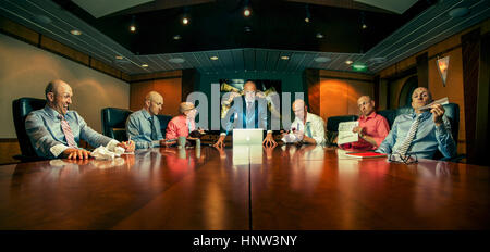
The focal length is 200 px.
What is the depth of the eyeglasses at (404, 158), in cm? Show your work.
Opposite edges: (387, 157), (418, 160)
True span ≈ 15.0 cm
Span in the image = √((418 − 387)² + (160 − 157)²) = 31 px
Depth = focal length × true span ÷ span in the image = 200 × 15.0 ÷ 31 = 96.8 cm
